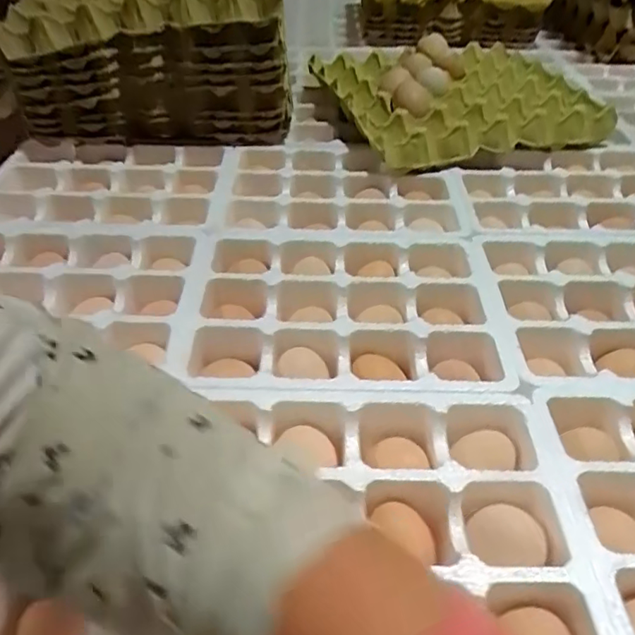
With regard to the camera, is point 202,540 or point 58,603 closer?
point 202,540

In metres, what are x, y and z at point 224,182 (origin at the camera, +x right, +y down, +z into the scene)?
(-0.097, -0.141, 0.583)

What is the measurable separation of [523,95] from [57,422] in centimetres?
67.0

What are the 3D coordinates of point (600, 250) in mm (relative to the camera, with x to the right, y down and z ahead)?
(265, -63, 523)

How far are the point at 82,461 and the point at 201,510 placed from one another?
0.05 metres

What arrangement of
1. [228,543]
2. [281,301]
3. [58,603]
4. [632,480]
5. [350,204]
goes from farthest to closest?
[350,204]
[281,301]
[632,480]
[58,603]
[228,543]

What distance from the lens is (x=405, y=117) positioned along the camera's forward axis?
61.9 centimetres

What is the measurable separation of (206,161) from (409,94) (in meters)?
0.25

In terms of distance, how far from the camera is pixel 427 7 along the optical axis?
2.989 feet

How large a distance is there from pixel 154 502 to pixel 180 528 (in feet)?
0.04

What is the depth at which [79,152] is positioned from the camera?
0.68m

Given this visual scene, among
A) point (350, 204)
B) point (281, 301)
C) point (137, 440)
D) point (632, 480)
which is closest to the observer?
point (137, 440)

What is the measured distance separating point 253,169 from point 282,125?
79 mm

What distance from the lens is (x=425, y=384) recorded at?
1.267 feet

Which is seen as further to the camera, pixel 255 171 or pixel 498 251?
pixel 255 171

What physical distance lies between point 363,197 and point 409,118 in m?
0.12

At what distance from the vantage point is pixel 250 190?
581 mm

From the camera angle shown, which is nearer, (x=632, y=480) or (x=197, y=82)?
(x=632, y=480)

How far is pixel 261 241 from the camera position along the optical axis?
510mm

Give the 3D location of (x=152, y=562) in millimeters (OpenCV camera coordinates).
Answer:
(-54, 80, 183)

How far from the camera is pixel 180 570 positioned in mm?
181

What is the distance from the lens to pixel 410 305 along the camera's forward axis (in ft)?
1.52

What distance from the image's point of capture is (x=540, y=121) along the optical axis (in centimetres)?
64.6
